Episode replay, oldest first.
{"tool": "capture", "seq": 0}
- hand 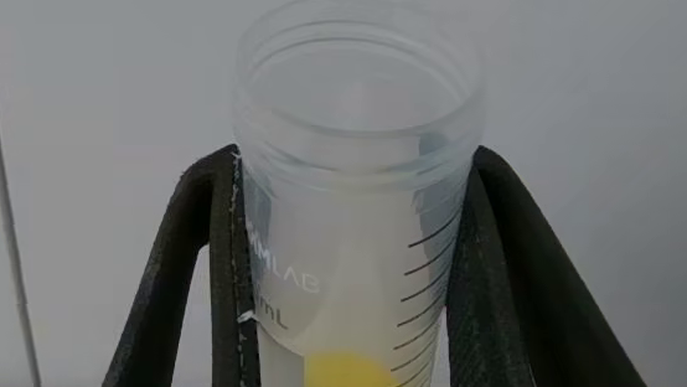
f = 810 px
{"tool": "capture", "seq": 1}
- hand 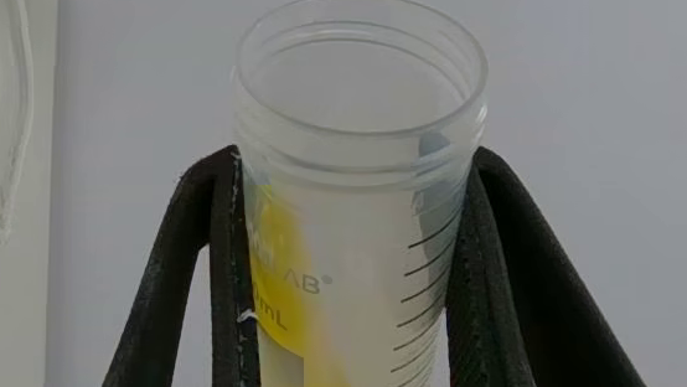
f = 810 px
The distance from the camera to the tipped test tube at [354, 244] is eleven centimetres.
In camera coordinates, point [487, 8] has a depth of thirty-nine centimetres.
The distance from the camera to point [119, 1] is forty-two centimetres.
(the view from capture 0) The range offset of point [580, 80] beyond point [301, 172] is twenty-three centimetres.
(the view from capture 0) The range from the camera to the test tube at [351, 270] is eleven centimetres.
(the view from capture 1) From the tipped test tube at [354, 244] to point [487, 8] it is thirty-one centimetres.
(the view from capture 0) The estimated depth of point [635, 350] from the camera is forty-two centimetres.
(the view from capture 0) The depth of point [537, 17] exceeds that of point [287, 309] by twenty centimetres.
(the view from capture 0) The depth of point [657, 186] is thirty-seven centimetres.
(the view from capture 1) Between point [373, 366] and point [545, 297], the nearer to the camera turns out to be point [545, 297].
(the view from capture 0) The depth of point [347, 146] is ten centimetres.
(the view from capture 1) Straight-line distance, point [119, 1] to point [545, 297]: thirty-six centimetres.
